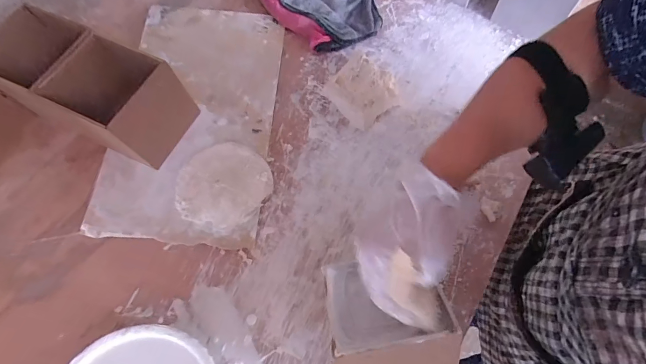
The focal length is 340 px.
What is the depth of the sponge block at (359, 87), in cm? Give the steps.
Endpoints: (348, 59), (394, 107)
Real size ≈ 10.2 cm
Size in the image = sqrt((394 - 348)^2 + (107 - 59)^2) = 66 px
Distance = focal length * real size / size in the image = 340 * 10.2 / 66 = 52.5 cm
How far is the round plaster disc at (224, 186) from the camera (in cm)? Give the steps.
Endpoints: (175, 186), (273, 186)
Real size ≈ 13.4 cm
Size in the image = 273 - 175 = 98 px
Distance = focal length * real size / size in the image = 340 * 13.4 / 98 = 46.5 cm
